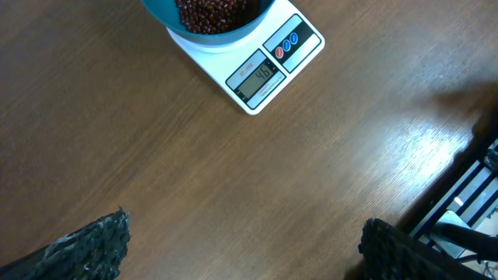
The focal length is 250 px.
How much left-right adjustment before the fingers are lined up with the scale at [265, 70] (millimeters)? Right by 21 mm
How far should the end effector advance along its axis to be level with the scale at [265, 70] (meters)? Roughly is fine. 0.29 m
